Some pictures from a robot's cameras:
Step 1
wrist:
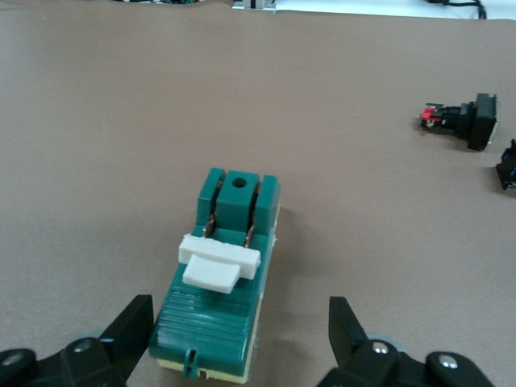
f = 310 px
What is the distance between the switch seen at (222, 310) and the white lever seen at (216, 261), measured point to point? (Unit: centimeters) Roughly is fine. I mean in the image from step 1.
2 cm
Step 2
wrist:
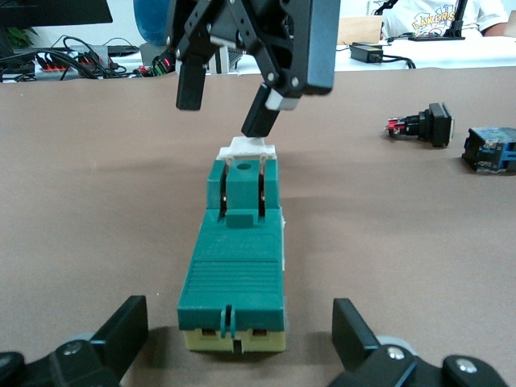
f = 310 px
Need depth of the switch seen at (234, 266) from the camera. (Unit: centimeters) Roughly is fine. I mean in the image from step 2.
14 cm
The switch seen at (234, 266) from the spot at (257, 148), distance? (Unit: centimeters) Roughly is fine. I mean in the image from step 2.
9 cm
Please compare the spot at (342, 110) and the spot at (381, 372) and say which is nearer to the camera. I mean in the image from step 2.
The spot at (381, 372)
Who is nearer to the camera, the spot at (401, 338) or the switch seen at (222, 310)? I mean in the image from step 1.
The switch seen at (222, 310)
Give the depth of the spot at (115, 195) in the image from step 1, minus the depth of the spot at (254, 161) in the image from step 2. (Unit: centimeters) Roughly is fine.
4 cm
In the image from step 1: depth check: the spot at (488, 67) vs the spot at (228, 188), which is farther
The spot at (488, 67)
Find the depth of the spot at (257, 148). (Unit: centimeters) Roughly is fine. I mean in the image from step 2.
21 cm
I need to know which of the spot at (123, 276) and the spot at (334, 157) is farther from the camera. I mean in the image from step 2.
The spot at (334, 157)
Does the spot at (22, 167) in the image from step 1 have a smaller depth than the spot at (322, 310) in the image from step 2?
No
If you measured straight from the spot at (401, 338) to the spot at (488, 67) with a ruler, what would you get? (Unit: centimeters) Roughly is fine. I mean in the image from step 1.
42 cm
